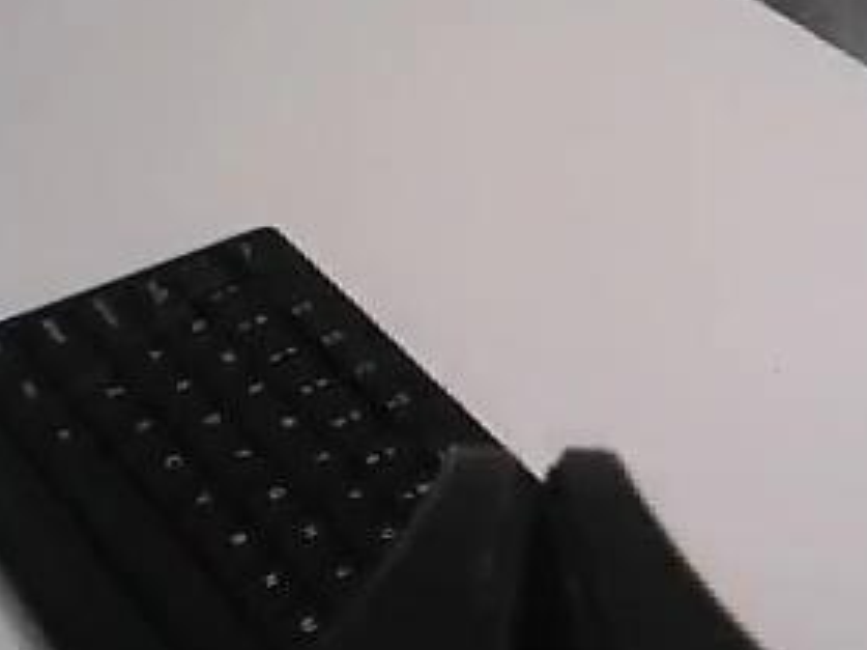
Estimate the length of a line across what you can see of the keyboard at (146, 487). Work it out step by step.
True size ~ 14.9 cm
Endpoints: (12, 587), (372, 320)
Size in the image = sqrt((372 - 12)**2 + (587 - 320)**2) = 448 px
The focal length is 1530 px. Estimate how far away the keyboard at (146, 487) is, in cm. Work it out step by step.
Distance = focal length * true size / size in the image = 1530 * 14.9 / 448 = 50.9 cm
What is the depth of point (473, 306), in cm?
58.5
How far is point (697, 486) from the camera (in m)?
0.524
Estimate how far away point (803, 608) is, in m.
0.486
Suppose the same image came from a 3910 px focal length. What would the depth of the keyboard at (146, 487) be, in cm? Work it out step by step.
Distance = focal length * true size / size in the image = 3910 * 14.9 / 448 = 130.0 cm
